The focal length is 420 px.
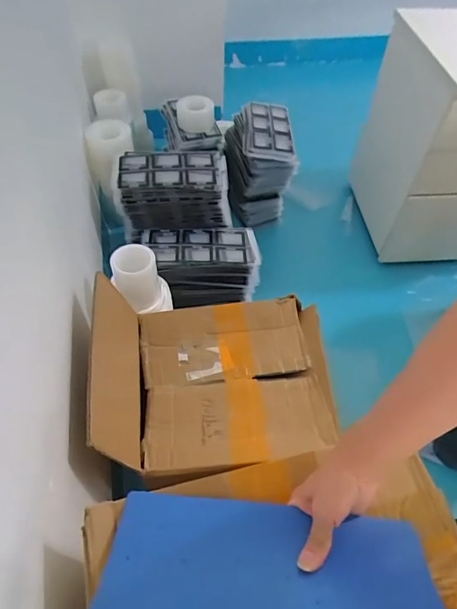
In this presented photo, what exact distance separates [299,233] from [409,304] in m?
0.471

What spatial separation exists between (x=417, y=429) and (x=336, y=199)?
1564 millimetres

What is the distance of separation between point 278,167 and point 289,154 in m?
0.060

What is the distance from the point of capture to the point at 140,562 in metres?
0.428

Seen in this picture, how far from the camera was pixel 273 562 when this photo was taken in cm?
42.3

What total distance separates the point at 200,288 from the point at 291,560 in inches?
34.70

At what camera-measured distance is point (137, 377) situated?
0.887 m

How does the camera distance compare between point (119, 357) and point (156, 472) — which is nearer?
point (156, 472)

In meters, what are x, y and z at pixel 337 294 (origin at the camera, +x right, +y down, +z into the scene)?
(0.364, -0.035, 1.404)

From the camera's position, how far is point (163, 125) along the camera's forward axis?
1.919 meters

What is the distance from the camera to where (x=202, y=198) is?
48.70 inches

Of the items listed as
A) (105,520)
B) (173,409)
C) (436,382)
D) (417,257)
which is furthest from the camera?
(417,257)

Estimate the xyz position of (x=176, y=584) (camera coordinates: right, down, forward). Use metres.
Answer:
(-0.050, 0.272, 0.409)

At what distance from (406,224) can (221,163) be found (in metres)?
0.612

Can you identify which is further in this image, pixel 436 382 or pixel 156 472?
pixel 156 472

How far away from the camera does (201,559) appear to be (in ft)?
1.404

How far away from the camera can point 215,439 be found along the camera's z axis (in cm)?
81.8

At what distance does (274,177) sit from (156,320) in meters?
0.742

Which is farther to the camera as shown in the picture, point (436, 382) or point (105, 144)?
point (105, 144)

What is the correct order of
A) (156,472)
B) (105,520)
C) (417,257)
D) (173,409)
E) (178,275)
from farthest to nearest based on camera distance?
(417,257), (178,275), (173,409), (156,472), (105,520)

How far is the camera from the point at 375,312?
4.472 feet

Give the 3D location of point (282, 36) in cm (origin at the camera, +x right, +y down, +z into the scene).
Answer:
(30.0, -149.8, 232.2)

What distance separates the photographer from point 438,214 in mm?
1277
